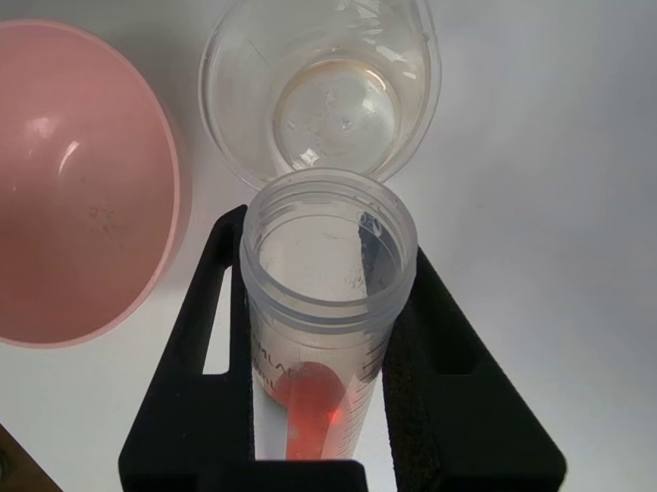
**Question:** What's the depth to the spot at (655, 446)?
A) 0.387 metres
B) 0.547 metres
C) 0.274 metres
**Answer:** C

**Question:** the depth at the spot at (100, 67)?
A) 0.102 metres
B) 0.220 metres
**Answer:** B

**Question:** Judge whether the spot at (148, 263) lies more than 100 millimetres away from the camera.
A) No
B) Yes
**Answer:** B

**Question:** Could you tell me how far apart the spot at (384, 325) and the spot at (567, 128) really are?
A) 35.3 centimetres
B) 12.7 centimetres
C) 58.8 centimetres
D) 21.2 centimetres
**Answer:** D

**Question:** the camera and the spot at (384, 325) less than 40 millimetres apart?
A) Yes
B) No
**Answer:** B

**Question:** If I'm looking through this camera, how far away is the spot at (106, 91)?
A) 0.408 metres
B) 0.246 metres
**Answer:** B

